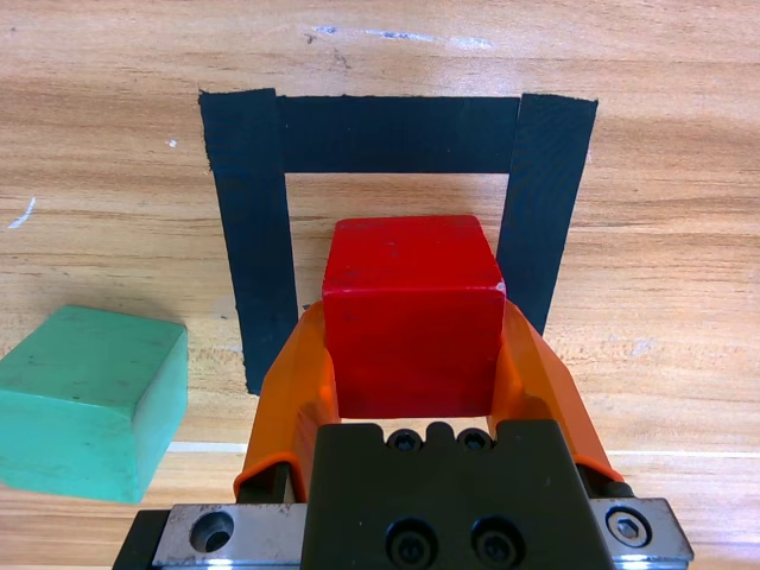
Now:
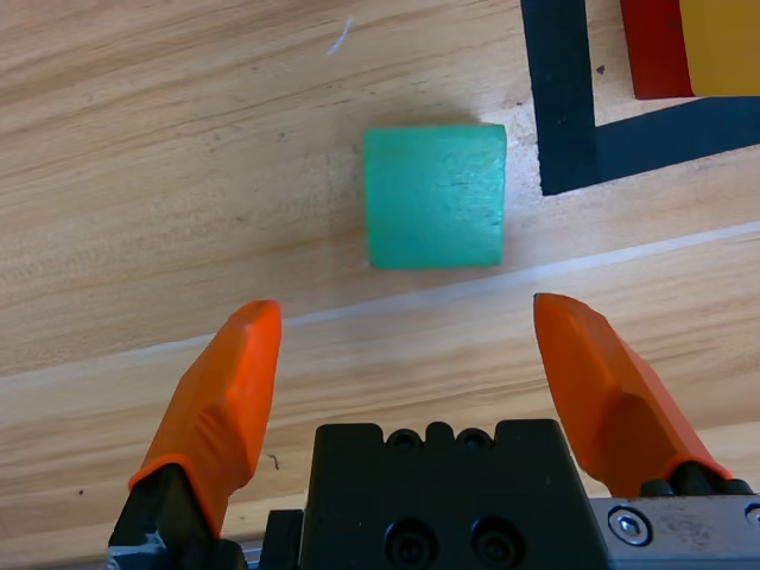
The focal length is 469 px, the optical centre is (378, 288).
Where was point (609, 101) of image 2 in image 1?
hidden
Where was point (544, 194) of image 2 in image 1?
[250, 392]
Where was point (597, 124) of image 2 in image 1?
hidden
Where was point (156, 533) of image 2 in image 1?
on the gripper
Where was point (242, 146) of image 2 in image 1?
out of view
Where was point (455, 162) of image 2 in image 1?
[80, 427]
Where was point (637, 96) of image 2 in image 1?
hidden
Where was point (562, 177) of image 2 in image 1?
hidden
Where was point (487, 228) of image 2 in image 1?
[120, 478]
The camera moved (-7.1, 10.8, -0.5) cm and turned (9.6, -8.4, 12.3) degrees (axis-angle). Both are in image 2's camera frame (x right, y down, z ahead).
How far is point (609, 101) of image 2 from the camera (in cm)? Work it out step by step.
Match in image 1: hidden, so can't triangulate
Depth by eye ≈ 15.9 cm
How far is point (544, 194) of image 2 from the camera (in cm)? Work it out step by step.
Match in image 1: (250, 392)
Lens distortion: small
With the camera's turn undone = (250, 392) rotated by (-9.6, 8.4, -12.3) degrees = (350, 493)
Shift in y = 493 − 194 = 299 px
Pixels from centre = 493 − 288 = 205 px
Depth = (focal length × move down − pixels from centre × move ahead) / shift = (469 × 10.8 − 205 × (-0.5)) / 299 = (5065.2 − (-102.5)) / 299 = 5167.7 / 299 = 17.3 cm
